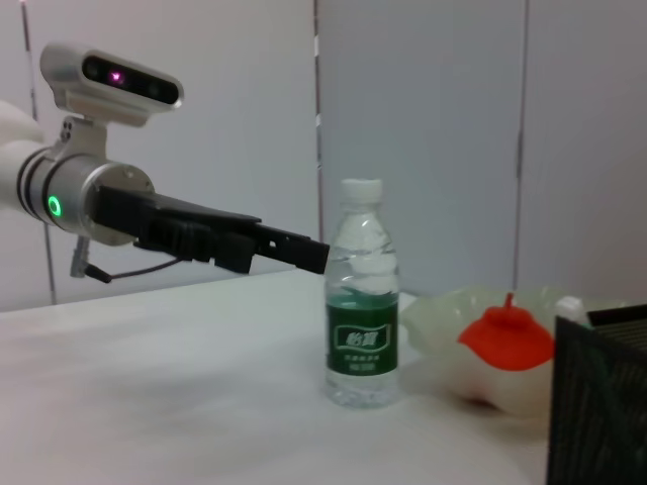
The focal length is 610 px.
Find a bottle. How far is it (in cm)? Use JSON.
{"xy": [363, 297], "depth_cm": 46.7}
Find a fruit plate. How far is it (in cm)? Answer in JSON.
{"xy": [435, 318], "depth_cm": 57.6}
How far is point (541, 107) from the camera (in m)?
0.62
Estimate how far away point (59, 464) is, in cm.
41.3
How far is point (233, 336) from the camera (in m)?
0.67
